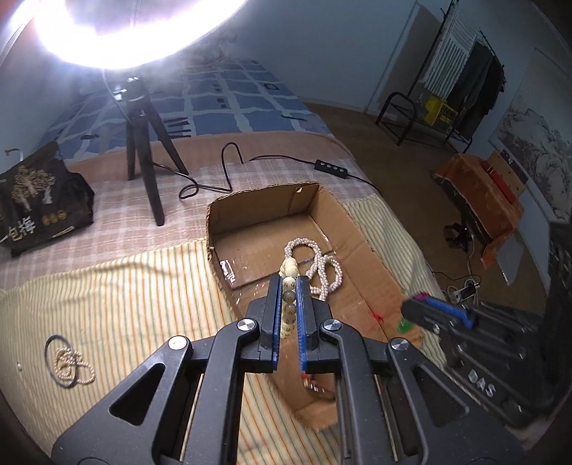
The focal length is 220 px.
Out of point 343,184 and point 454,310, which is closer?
point 454,310

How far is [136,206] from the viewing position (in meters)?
0.285

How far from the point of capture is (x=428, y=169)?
1471mm

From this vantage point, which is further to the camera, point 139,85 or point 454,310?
point 139,85

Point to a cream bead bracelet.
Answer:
[289,304]

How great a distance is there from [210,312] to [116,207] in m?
0.227

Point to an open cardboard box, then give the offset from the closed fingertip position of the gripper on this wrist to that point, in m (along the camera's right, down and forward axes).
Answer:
(272, 200), offset (-0.019, -0.069, 0.164)

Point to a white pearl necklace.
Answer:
[327,267]

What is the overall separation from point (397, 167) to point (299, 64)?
1034 mm

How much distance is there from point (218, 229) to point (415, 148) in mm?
1964

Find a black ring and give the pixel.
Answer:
[70,361]

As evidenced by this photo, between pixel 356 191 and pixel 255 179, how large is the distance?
20.0 cm

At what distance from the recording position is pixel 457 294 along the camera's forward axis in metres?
0.715

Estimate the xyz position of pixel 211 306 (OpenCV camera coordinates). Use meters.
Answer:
(-0.086, 0.092, 0.230)

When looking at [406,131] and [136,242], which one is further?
[406,131]

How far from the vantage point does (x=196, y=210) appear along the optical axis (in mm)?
310

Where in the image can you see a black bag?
(39, 200)

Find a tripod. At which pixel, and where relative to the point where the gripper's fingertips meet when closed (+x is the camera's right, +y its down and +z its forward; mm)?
[143, 143], offset (-181, -139, 91)

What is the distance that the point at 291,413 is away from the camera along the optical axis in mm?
172

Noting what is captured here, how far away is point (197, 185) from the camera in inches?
13.28

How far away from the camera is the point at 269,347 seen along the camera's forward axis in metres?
0.069

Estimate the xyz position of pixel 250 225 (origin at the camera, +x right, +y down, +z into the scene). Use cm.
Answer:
(-5.1, -0.2, 30.4)

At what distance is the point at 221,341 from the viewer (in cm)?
6.6
